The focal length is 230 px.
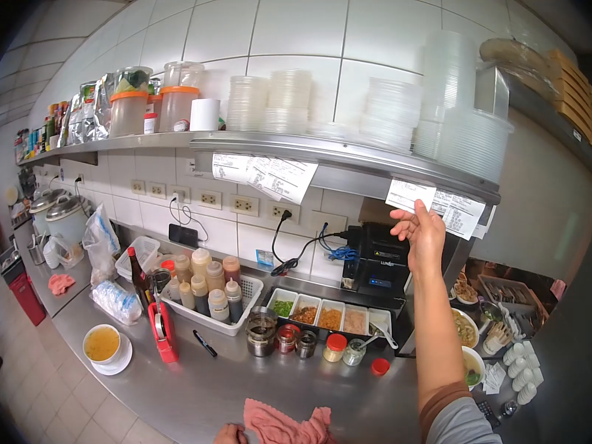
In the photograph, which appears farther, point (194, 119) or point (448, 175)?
point (194, 119)

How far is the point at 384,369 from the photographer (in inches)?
24.27

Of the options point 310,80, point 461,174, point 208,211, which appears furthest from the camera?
point 208,211

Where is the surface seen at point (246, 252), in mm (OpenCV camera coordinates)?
(-195, 118, 878)

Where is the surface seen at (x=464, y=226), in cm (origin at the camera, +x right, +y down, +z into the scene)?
(31.4, 0.5, 34.2)

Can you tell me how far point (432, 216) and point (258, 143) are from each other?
1.062 ft

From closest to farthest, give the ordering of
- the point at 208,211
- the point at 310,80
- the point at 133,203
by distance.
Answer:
the point at 310,80, the point at 208,211, the point at 133,203

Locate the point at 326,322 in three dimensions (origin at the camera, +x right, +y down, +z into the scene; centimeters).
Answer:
(10.7, 36.3, 76.8)

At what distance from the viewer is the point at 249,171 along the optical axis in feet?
1.351

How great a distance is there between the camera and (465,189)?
1.043 ft

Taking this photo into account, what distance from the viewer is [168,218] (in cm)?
92.4

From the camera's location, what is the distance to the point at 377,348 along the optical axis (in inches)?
26.25

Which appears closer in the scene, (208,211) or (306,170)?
(306,170)

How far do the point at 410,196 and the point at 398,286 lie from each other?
29.1cm

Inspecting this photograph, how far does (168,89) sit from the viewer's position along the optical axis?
0.571m

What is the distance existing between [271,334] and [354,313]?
0.319m

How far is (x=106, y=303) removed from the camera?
626 mm

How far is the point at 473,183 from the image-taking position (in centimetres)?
30.8

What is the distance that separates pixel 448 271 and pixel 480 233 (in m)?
0.138

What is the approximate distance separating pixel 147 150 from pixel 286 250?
766 mm

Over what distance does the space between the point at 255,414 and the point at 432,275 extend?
1.835 ft

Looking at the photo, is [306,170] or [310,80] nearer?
[306,170]

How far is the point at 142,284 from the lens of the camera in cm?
64.9
